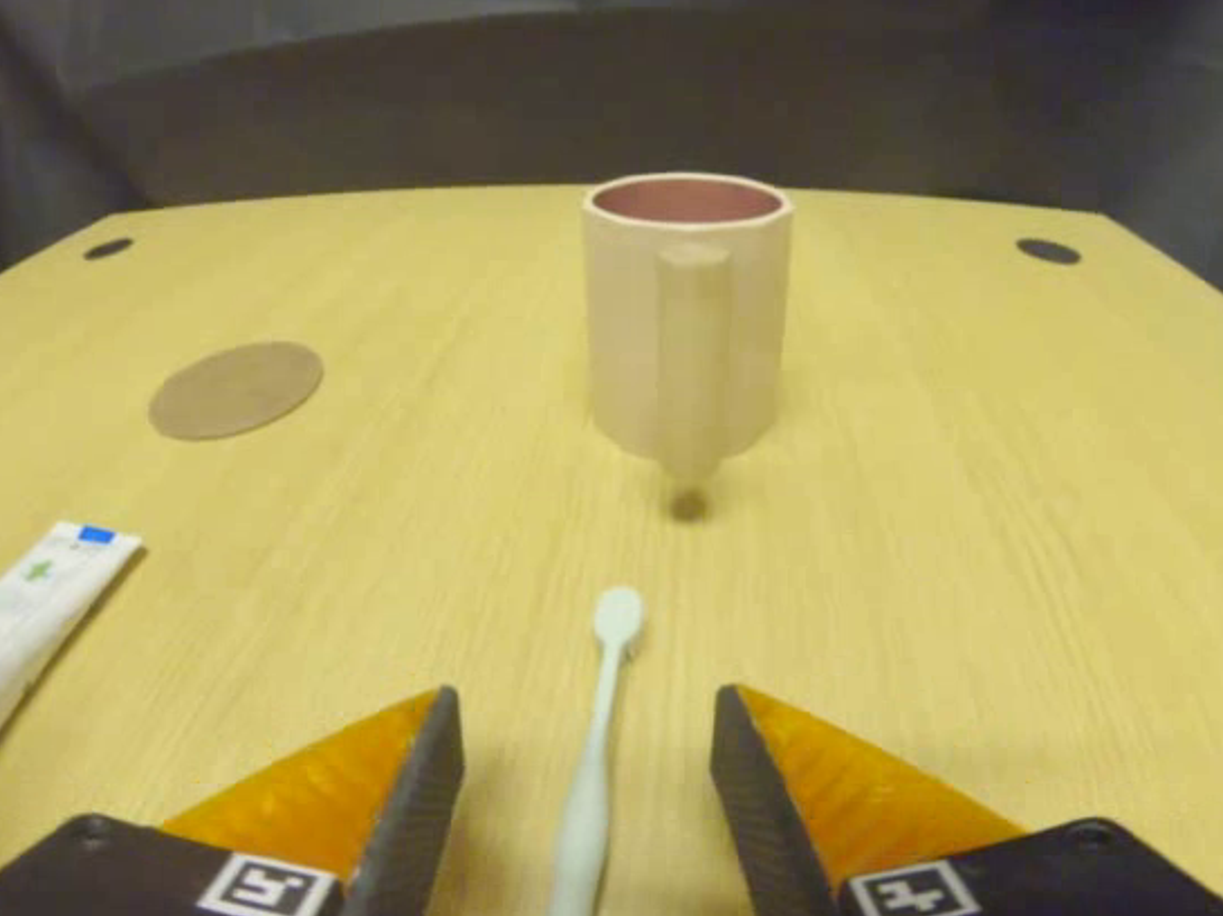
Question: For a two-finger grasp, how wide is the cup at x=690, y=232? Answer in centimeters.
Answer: ~7.1 cm.

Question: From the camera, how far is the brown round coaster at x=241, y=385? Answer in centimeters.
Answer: ~33.9 cm.

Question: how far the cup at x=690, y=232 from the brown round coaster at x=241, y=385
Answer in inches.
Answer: ~9.8 in.

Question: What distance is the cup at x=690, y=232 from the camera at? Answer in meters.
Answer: ~0.222 m.

